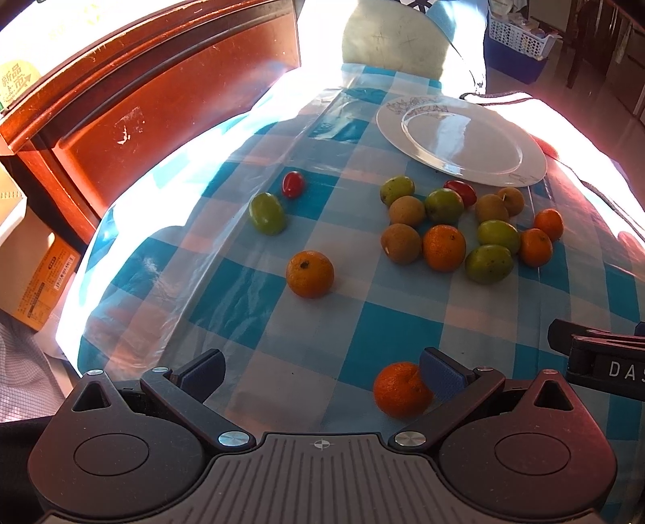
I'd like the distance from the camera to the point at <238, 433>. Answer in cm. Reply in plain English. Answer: That's 6 centimeters.
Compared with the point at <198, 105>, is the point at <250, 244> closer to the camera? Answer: Yes.
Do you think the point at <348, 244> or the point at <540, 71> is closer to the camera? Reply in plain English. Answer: The point at <348, 244> is nearer the lens.
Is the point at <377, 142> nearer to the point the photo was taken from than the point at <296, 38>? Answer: Yes.
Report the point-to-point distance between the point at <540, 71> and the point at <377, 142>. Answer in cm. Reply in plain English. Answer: It's about 177 centimeters.
